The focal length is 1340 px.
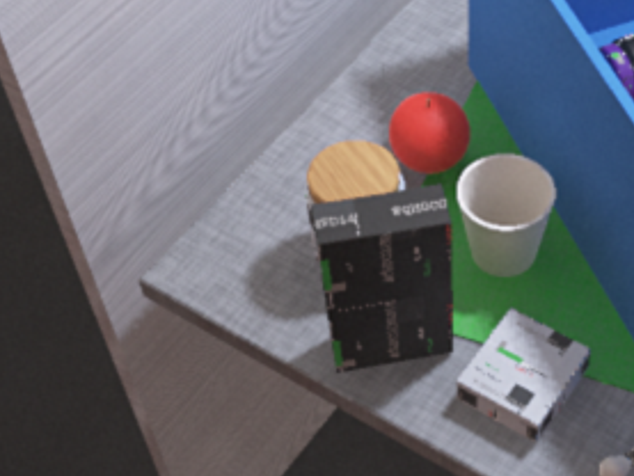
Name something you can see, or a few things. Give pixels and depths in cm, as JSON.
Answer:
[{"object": "cup", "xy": [504, 202], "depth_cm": 113.9}, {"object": "box", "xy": [387, 275], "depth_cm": 99.1}]

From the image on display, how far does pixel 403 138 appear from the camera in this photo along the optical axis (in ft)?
3.825

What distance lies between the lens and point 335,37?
1357 mm

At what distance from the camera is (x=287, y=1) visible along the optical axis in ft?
4.113

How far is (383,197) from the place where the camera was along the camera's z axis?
97.1 cm

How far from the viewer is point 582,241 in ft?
3.691

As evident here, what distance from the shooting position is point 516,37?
112.6cm
